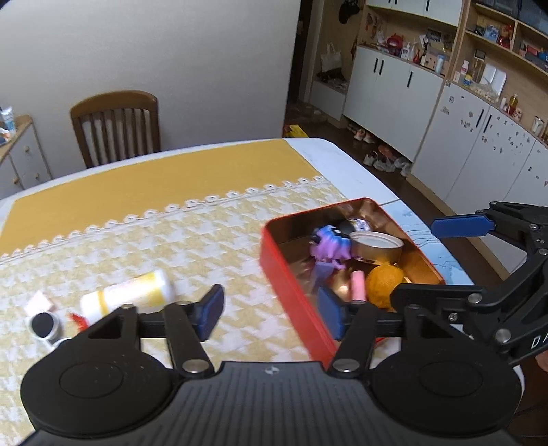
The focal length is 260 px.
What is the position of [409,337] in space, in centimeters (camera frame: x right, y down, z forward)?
(4.4, 3.4, 6.8)

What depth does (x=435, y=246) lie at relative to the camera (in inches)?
15.83

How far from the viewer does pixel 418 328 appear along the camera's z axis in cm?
7.2

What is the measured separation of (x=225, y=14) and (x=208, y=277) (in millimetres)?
1105

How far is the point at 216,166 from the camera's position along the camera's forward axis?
0.485m

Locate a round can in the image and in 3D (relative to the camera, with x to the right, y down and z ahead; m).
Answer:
[376,245], at (0.140, 0.022, 0.319)

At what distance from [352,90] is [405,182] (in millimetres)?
1074

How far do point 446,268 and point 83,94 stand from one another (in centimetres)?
132.8

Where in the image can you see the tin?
(294, 274)

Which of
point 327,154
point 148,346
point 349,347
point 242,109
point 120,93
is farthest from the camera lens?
point 242,109

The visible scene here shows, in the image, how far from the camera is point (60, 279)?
26.9 cm

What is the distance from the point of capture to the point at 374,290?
27.7 cm

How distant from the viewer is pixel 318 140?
630mm

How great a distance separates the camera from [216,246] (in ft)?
1.148

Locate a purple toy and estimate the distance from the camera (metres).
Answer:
(330, 245), 0.303 metres

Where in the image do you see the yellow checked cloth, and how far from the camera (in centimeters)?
[191,240], 35.1 centimeters

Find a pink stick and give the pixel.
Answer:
(358,290)

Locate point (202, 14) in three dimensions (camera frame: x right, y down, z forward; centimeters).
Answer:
(-28.9, -89.6, 76.6)

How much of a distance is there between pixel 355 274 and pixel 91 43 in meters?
1.187

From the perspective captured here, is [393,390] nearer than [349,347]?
Yes

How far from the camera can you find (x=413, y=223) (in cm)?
44.0
